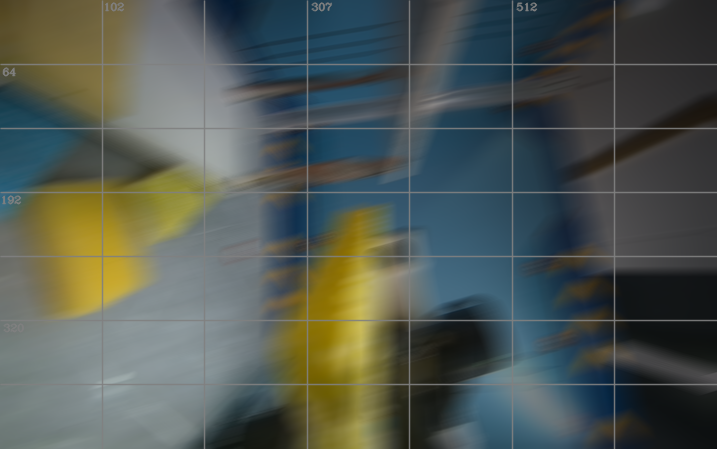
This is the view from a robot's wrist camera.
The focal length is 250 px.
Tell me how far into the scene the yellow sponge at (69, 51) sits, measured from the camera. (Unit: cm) 17.6 cm
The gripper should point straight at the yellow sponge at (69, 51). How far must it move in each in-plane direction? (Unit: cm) left: 19.3 cm, then up: 10.8 cm
